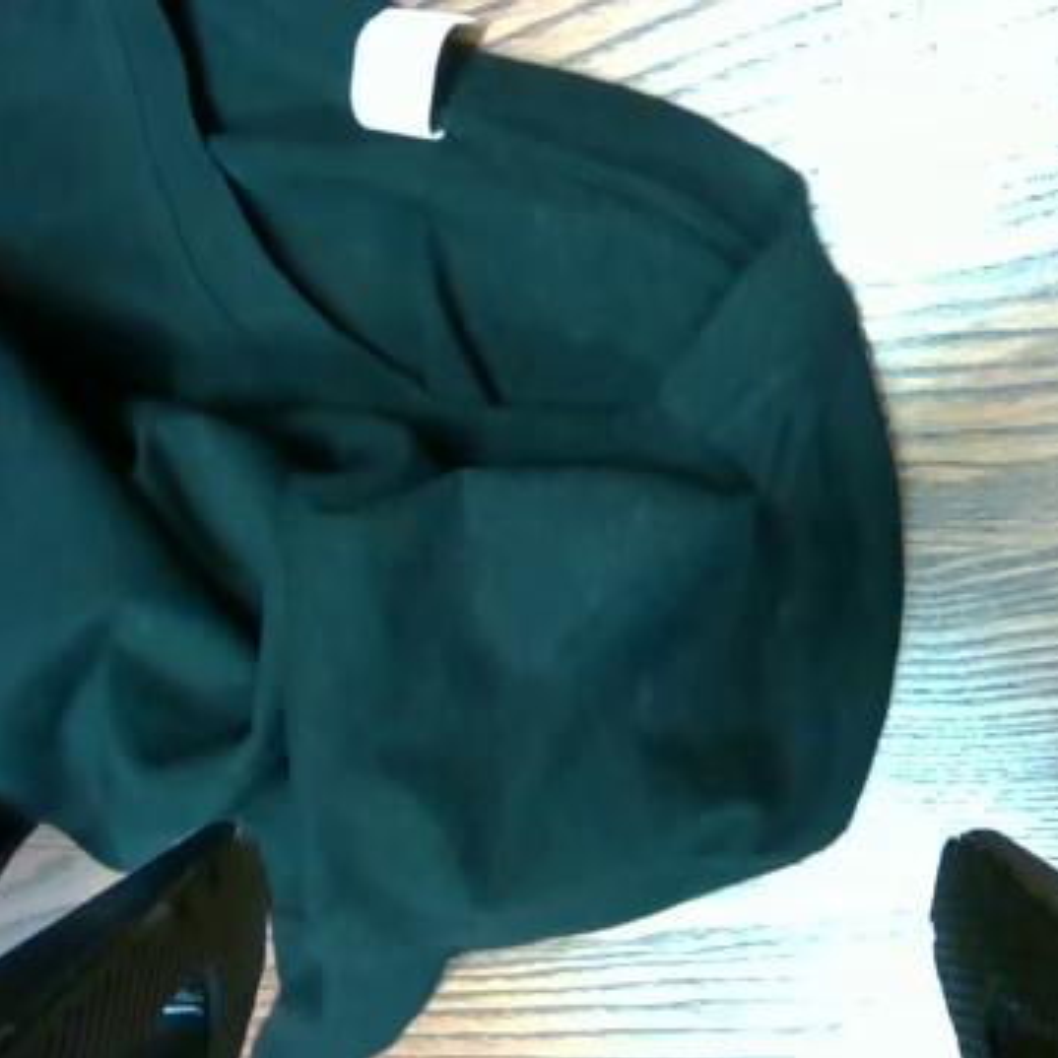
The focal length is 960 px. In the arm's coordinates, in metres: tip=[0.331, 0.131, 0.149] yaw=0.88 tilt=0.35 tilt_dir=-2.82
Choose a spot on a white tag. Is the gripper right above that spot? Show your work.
White tag: pixel (412, 63)
Going straight down, the gripper lands at: (773, 541)
Error right in the picture: about -0.091 m
Error up in the picture: about 0.108 m
Picture right, in the arm's axes = (cos(yaw), sin(yaw)) = (cos(0.88), sin(0.88)) = (0.637, 0.771)
Picture up, in the arm's axes = (-sin(yaw), cos(yaw)) = (-0.771, 0.637)
Move = error right * picture right + error up * picture up = -0.091 * (0.637, 0.771) + 0.108 * (-0.771, 0.637) = (-0.141, -0.001) m
New position = tip + move = (0.331, 0.131) + (-0.141, -0.001) = (0.190, 0.130) m
Distance to move = sqrt((-0.141)^2 + (-0.001)^2) = 0.141 m
Lined up (within 0.02 m)? 0.141 >= 0.02, so no
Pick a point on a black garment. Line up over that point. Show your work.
Black garment: pixel (341, 438)
Going straight down, the gripper lands at: (773, 541)
Error right in the picture: about -0.116 m
Error up in the picture: about 0.017 m
Picture right, in the arm's axes = (cos(yaw), sin(yaw)) = (cos(0.88), sin(0.88)) = (0.637, 0.771)
Picture up, in the arm's axes = (-sin(yaw), cos(yaw)) = (-0.771, 0.637)
Move = error right * picture right + error up * picture up = -0.116 * (0.637, 0.771) + 0.017 * (-0.771, 0.637) = (-0.087, -0.079) m
New position = tip + move = (0.331, 0.131) + (-0.087, -0.079) = (0.244, 0.052) m
Distance to move = sqrt((-0.087)^2 + (-0.079)^2) = 0.118 m
Already lined up (within 0.02 m)? 0.118 >= 0.02, so no
